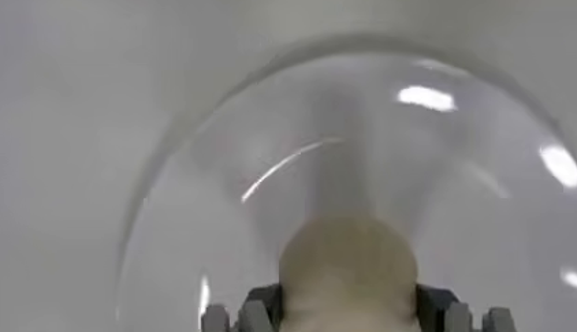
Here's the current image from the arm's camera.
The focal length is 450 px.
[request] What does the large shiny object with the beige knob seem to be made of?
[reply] Clear glass or plastic
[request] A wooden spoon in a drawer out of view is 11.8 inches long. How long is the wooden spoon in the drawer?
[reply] The wooden spoon is 11.8 inches long.
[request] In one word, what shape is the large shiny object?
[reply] Round
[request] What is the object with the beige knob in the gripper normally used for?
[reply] Covering a pot or pan
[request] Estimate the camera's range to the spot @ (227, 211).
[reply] 310 mm
